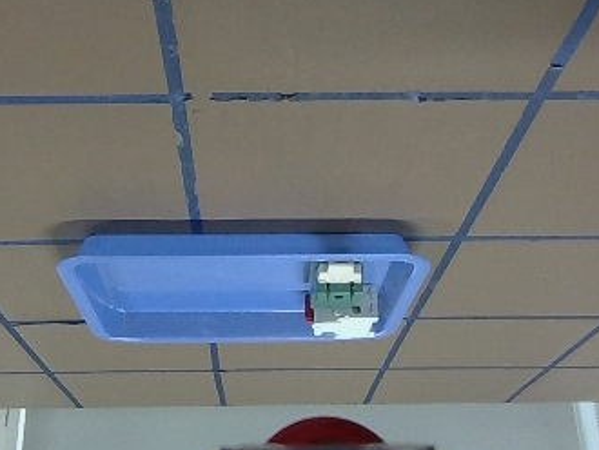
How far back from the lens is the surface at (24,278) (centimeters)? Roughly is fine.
Approximately 83 cm.
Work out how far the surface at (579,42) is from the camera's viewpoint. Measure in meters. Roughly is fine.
Approximately 0.50 m.
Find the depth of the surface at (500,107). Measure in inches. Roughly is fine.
Approximately 22 in.
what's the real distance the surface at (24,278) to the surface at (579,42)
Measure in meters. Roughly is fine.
Approximately 0.57 m.
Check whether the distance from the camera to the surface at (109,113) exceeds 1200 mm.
No.
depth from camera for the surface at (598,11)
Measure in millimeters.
Approximately 477 mm.
